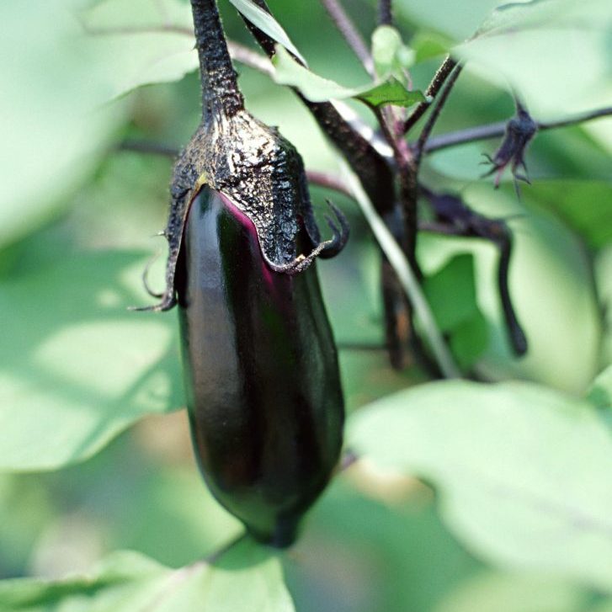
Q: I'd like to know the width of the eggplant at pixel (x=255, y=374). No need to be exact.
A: It measures about 5 cm.
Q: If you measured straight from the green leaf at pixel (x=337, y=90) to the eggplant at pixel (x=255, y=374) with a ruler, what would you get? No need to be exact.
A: It comes to 11 cm.
